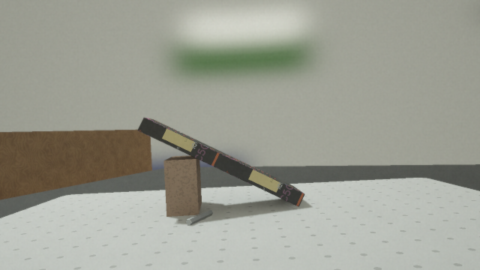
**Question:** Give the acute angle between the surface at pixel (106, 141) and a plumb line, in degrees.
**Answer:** 0

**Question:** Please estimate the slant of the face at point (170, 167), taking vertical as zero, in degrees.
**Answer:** 0

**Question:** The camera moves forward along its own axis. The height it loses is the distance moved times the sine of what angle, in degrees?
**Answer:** 0

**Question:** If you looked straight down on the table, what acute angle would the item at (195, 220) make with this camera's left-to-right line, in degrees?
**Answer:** 65

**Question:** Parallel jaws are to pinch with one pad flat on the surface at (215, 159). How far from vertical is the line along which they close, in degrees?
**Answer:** 90

